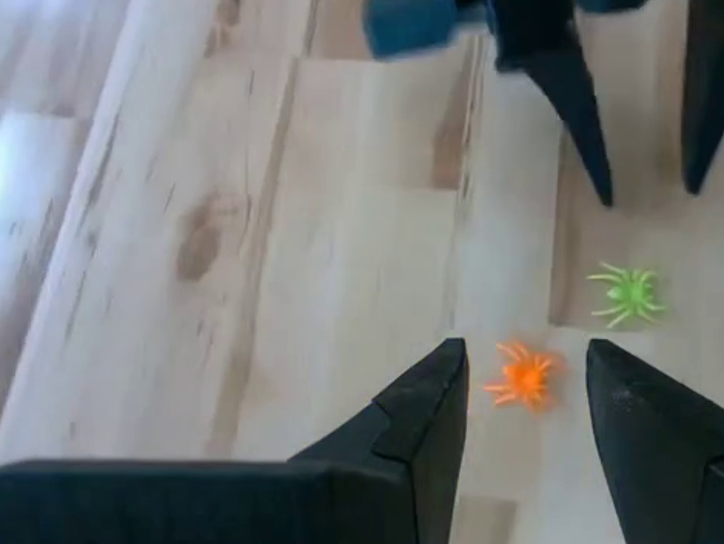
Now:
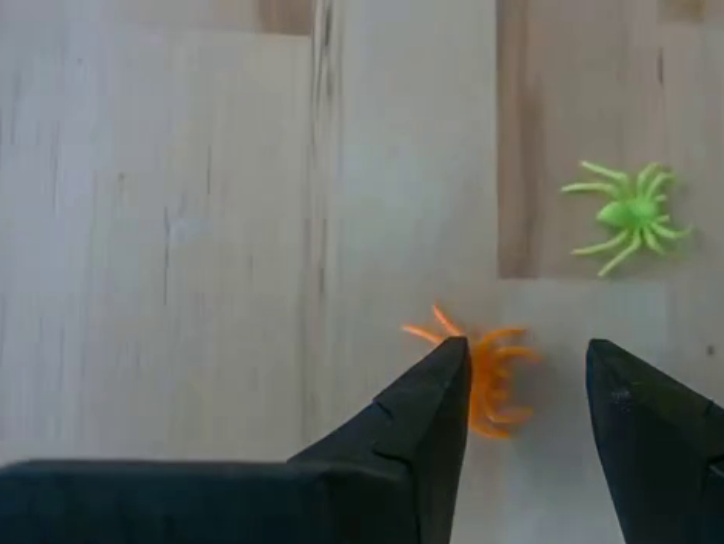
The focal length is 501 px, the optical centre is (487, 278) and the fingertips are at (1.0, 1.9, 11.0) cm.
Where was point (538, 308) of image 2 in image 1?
[569, 343]
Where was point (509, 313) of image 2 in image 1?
[551, 344]
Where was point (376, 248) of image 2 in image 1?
[482, 303]
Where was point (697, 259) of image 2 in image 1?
[671, 323]
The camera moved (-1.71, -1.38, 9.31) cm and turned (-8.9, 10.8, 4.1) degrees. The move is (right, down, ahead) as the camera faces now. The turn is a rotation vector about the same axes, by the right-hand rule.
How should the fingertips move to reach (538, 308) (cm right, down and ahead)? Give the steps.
In image 1: (569, 343)
Lens distortion: small
Without the rotation = (569, 343) rotated by (8.9, -10.8, -4.1) degrees = (475, 262)
Parallax in x = 475 - 538 = -63 px
Pixels from centre = 475 - 487 = -12 px
Depth = (focal length * move right - pixels from centre * move ahead) / parallax = (501 * (-1.71) - (-12) * 9.31) / (-63) = (-856.71 - (-111.72)) / (-63) = -744.99 / (-63) = 11.8 cm
Right of the camera = (x - centre x) * depth / focal length = (538 - 487) * 11.8 / 501 = 1.2 cm
Down from the camera = (y - centre y) * depth / focal length = (308 - 278) * 11.8 / 501 = 0.7 cm
Offset = (right, down, depth) - fingertips = (1.2, 0.7, 11.8) - (1.0, 1.9, 11.0) = (0.2, -1.2, 0.8) cm
Would closing now pinch that exact spot? maybe
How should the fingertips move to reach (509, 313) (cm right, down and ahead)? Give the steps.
In image 1: (551, 344)
Lens distortion: small
Without the rotation = (551, 344) rotated by (8.9, -10.8, -4.1) degrees = (458, 264)
Parallax in x = 458 - 509 = -51 px
Pixels from centre = 458 - 487 = -29 px
Depth = (focal length * move right - pixels from centre * move ahead) / parallax = (501 * (-1.71) - (-29) * 9.31) / (-51) = (-856.71 - (-269.99)) / (-51) = -586.72 / (-51) = 11.5 cm
Right of the camera = (x - centre x) * depth / focal length = (509 - 487) * 11.5 / 501 = 0.5 cm
Down from the camera = (y - centre y) * depth / focal length = (313 - 278) * 11.5 / 501 = 0.8 cm
Offset = (right, down, depth) - fingertips = (0.5, 0.8, 11.5) - (1.0, 1.9, 11.0) = (-0.5, -1.1, 0.5) cm
Would closing now pinch that exact spot? maybe
